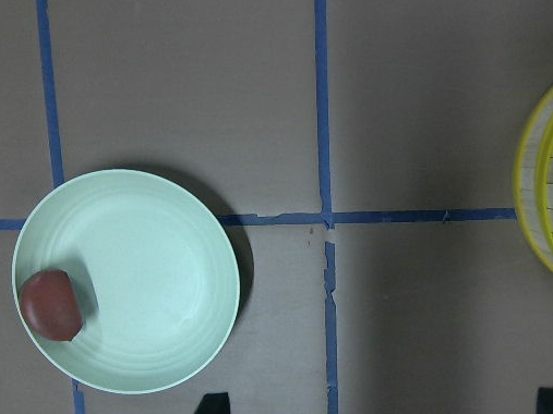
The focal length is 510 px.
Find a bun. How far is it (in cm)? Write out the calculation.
Position in the image: (52, 304)
Edges: (38, 271), (60, 341)
Apparent size = √((60 - 38)² + (341 - 271)²) = 73 px
Physical size ≈ 6.3 cm
Depth = focal length × physical size / apparent size = 510 × 6.3 / 73 = 44.0 cm
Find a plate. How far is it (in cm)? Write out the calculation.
Position in the image: (154, 287)
Edges: (43, 199), (207, 363)
Apparent size = √((207 - 43)² + (363 - 199)²) = 232 px
Physical size ≈ 20.0 cm
Depth = focal length × physical size / apparent size = 510 × 20.0 / 232 = 44.0 cm
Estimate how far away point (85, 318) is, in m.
0.47
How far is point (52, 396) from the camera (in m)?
0.48
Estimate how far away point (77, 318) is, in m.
0.44
